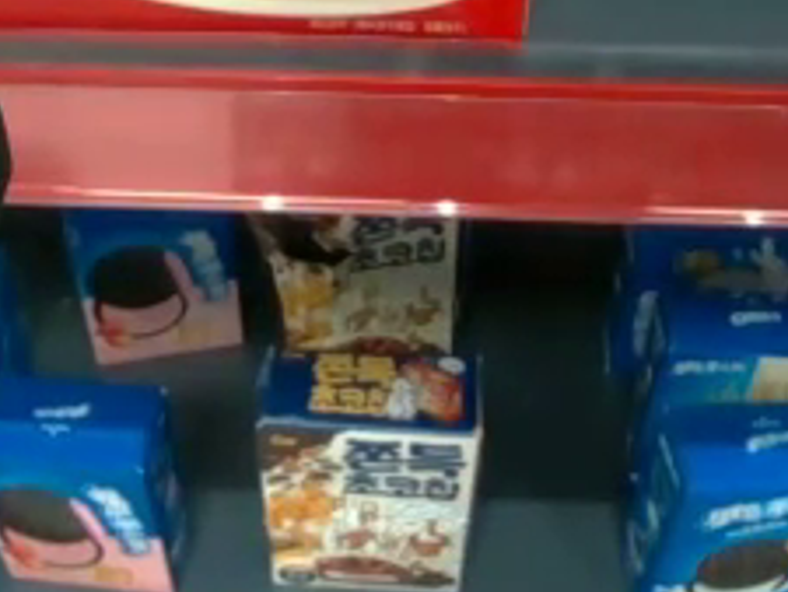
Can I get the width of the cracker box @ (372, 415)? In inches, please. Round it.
roughly 4 inches

